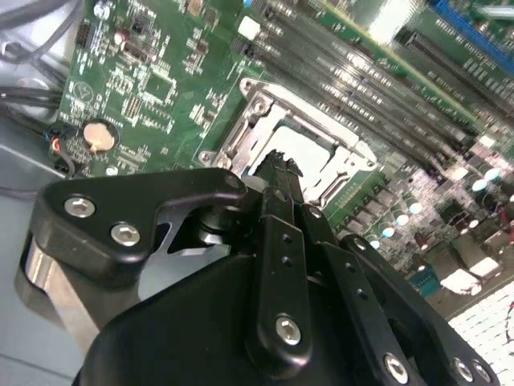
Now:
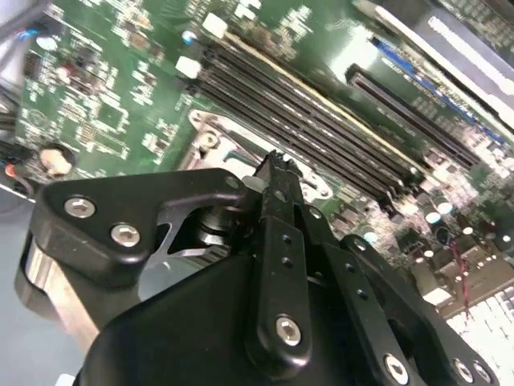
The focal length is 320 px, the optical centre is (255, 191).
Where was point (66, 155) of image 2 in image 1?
[110, 130]
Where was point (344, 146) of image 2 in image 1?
[393, 113]
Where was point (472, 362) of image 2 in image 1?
on the gripper
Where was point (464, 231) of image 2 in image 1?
[511, 198]
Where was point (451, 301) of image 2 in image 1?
[499, 272]
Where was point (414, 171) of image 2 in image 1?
[460, 137]
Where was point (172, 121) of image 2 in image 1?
[221, 90]
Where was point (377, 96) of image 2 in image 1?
[432, 56]
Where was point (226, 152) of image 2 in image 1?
[276, 120]
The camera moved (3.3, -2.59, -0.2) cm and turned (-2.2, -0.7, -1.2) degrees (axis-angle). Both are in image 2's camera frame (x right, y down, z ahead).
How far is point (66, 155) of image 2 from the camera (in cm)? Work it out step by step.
Same point in image 1: (110, 130)
Lens distortion: small
Corrected for the turn = (110, 130) rotated by (2.2, 0.7, 1.2) degrees = (115, 115)
Shift in x = 115 − 66 = 49 px
Pixels from centre = 115 − 255 = -140 px
Depth = (focal length × move right − pixels from centre × move ahead) / shift = (320 × 3.3 − (-140) × (-0.2)) / 49 = (1056 − 28) / 49 = 1028 / 49 = 21.0 cm
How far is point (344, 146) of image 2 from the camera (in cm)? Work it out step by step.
Same point in image 1: (393, 113)
Lens distortion: small
Corrected for the turn = (393, 113) rotated by (2.2, 0.7, 1.2) degrees = (401, 102)
Shift in x = 401 − 344 = 57 px
Pixels from centre = 401 − 255 = 146 px
Depth = (focal length × move right − pixels from centre × move ahead) / shift = (320 × 3.3 − 146 × (-0.2)) / 57 = (1056 − (-29.2)) / 57 = 1085.2 / 57 = 19.0 cm
